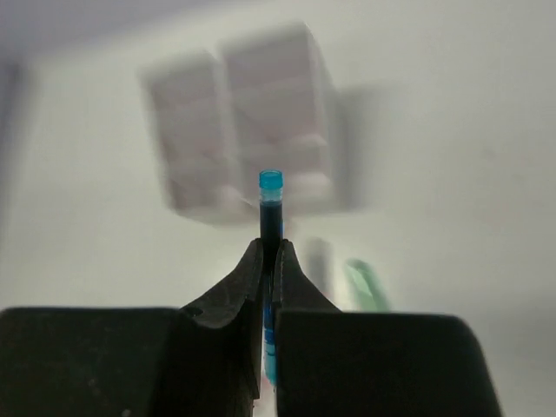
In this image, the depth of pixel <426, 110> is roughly 385mm.
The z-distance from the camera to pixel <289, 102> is 343mm.
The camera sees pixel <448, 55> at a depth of 392mm.
